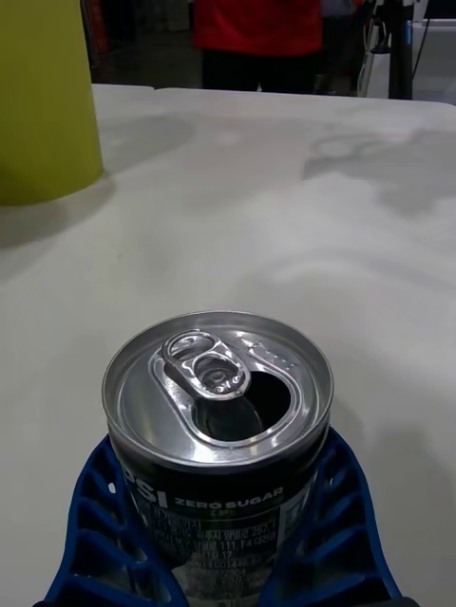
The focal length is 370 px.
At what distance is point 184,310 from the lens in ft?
0.864

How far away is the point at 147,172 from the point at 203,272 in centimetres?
22.5

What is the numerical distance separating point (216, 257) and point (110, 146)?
330mm

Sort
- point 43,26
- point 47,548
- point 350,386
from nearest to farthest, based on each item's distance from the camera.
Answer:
1. point 47,548
2. point 350,386
3. point 43,26

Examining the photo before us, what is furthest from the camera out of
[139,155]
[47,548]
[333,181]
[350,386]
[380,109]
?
[380,109]

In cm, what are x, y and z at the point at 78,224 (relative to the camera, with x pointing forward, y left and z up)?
(36.1, 14.4, 7.9)

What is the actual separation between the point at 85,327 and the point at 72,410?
0.066 m

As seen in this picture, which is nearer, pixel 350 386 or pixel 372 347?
pixel 350 386

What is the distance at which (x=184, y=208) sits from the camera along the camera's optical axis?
382 millimetres

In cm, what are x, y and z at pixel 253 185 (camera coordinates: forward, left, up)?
(42.0, -3.0, 13.6)

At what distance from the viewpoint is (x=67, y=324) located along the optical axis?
0.837 ft

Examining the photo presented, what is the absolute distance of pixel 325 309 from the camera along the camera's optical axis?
0.855 feet

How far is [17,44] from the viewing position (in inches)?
12.23

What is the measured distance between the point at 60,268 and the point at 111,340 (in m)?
0.103

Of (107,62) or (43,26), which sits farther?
(107,62)

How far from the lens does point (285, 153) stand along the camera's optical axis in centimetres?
49.4

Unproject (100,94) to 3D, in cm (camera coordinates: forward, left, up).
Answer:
(79.3, 27.1, 45.3)

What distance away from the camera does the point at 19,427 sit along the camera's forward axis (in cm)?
19.6

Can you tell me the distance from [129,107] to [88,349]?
2.039 ft

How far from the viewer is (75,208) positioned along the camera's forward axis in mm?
388

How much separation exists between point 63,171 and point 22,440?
1.000 ft

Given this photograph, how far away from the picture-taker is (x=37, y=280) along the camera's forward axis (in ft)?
0.965
